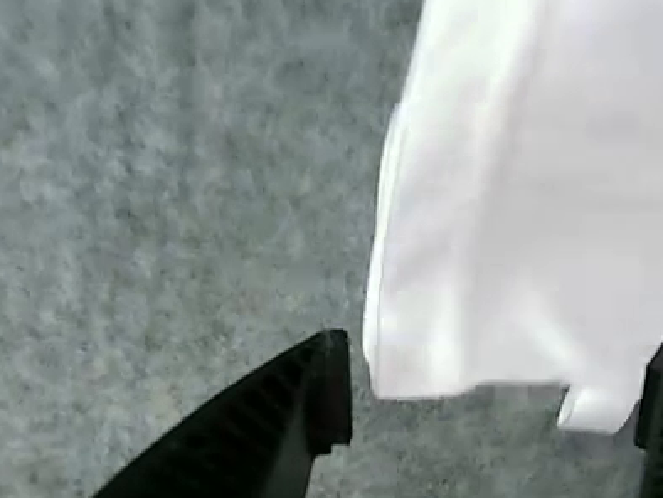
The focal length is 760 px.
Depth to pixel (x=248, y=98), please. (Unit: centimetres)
Roughly 15.2 cm.

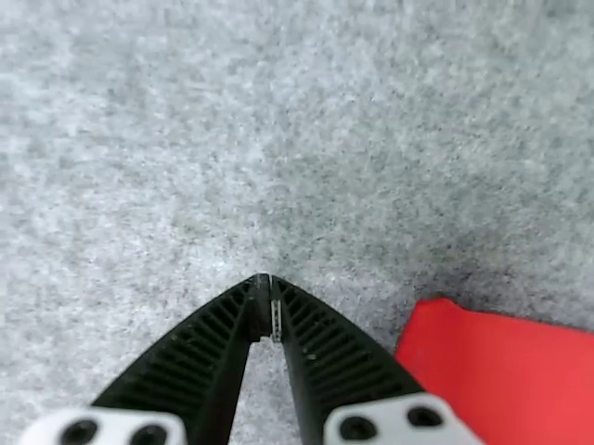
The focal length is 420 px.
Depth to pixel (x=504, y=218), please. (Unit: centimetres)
Roughly 11.9 cm.

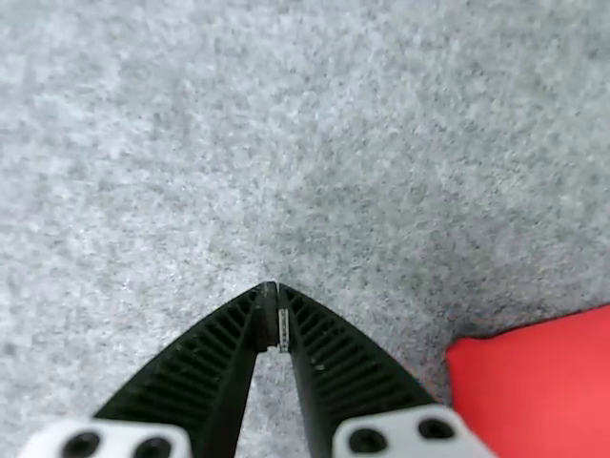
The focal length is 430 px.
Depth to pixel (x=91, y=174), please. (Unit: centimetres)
Roughly 11.2 cm.

